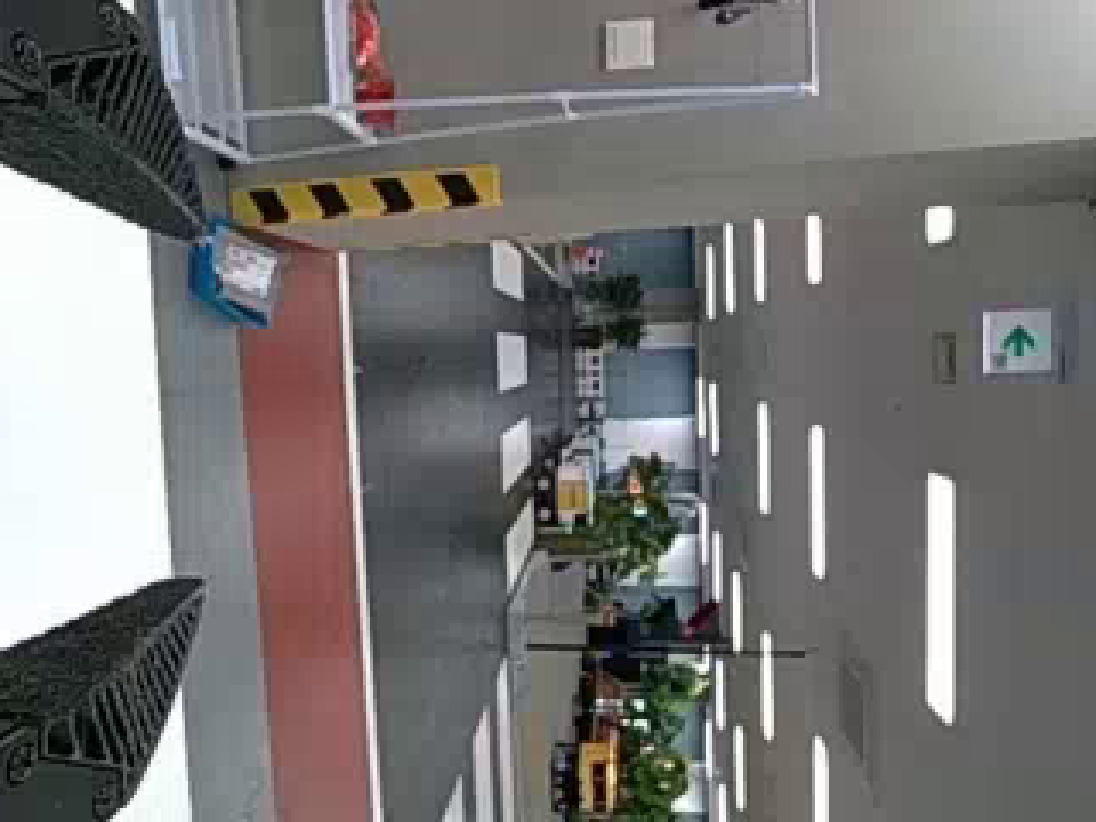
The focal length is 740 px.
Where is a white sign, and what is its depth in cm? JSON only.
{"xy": [1022, 347], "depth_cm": 264.6}
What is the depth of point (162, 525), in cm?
51.6
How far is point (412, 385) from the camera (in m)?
4.045
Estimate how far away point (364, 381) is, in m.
3.303
